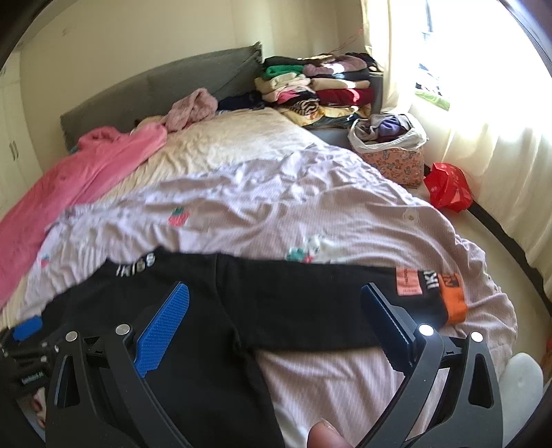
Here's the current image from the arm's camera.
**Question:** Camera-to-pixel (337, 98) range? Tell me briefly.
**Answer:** It's 1.36 m away.

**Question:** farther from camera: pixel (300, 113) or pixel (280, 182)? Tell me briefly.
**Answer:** pixel (300, 113)

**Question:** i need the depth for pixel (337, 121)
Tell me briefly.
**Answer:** I'd say 1.42 m.

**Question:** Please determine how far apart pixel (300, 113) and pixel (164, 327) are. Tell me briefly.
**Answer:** ~1.55 m

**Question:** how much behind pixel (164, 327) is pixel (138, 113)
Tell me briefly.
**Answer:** My estimate is 1.36 m.

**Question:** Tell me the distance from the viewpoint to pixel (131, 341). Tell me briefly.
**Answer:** Maybe 0.06 m.

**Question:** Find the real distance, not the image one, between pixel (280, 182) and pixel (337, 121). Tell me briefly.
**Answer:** Roughly 1.24 m in a straight line.

